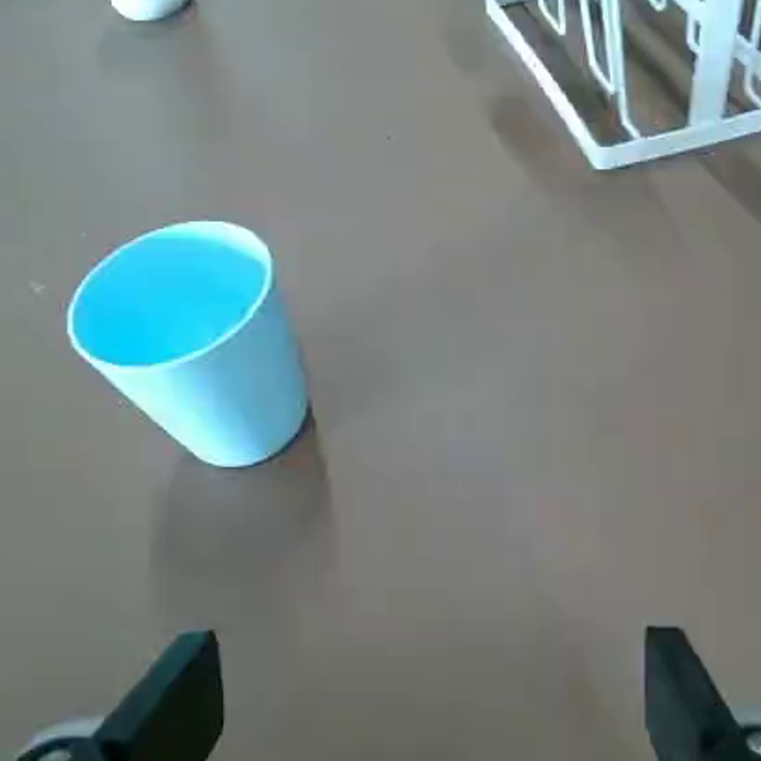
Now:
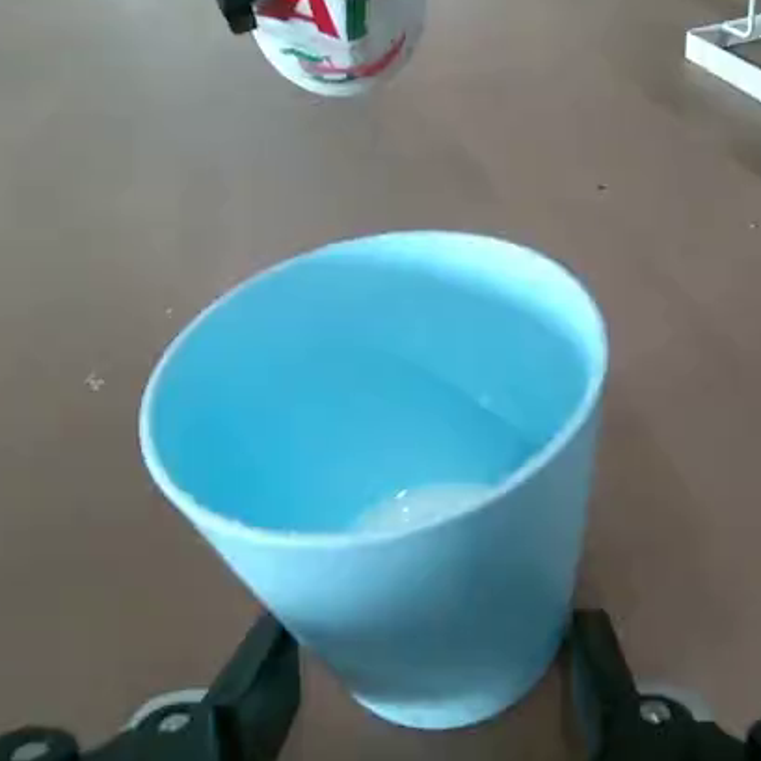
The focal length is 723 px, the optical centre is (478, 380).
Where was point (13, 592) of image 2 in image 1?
[4, 413]
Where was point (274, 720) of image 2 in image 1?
on the gripper
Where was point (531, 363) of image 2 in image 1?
[256, 285]
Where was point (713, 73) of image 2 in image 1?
[499, 28]
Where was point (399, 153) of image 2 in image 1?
[254, 101]
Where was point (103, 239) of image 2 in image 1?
[31, 175]
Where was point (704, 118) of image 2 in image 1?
[479, 74]
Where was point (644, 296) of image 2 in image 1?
[393, 225]
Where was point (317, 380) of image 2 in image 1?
[151, 295]
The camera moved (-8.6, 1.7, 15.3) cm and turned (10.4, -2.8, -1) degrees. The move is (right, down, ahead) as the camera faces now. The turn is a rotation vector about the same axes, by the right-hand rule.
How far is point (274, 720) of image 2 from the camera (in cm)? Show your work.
Match in image 1: it moves with the camera, so can't triangulate
Depth ≈ 13.1 cm
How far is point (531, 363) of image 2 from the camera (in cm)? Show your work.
Match in image 1: (256, 285)
Lens distortion: small
Corrected for the turn = (256, 285) rotated by (-10.4, 2.8, 1) degrees = (296, 414)
Disparity in x = 296 - 531 = -235 px
Pixels from centre = 296 - 478 = -182 px
Depth = (focal length * move right - pixels from centre * move ahead) / disparity = (723 * (-8.6) - (-182) * 15.3) / (-235) = (-6217.8 - (-2784.6)) / (-235) = -3433.2 / (-235) = 14.6 cm
